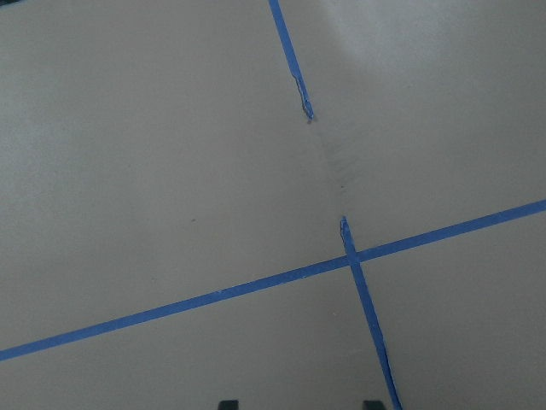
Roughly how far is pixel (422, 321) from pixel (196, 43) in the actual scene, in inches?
Around 14.7 in

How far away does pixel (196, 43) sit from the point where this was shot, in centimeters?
Around 44.3 cm

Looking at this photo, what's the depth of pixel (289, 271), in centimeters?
Around 38.8 cm

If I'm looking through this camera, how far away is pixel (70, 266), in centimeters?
Around 41.6 cm

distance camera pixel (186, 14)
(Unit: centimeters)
Around 45.1 cm

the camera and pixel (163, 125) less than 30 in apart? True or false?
True

